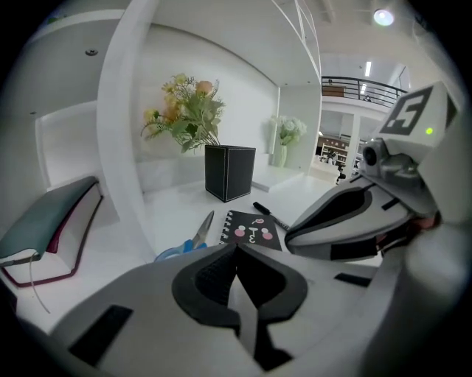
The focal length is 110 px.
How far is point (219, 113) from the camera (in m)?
0.303
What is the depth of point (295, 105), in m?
0.499
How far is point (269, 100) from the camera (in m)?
0.506
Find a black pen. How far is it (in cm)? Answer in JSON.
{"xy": [258, 206], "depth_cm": 22.8}
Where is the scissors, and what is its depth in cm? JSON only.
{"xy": [197, 242], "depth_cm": 13.6}
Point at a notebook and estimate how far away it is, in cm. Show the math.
Position in the image: (241, 228)
Endpoints: (223, 226), (277, 233)
Apparent size = sqrt((277 - 223)^2 + (233 - 226)^2) = 54 px
Actual size: about 8.2 cm
Depth = focal length * actual size / apparent size = 110 * 8.2 / 54 = 16.7 cm
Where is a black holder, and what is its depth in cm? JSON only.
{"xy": [228, 164], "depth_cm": 21.1}
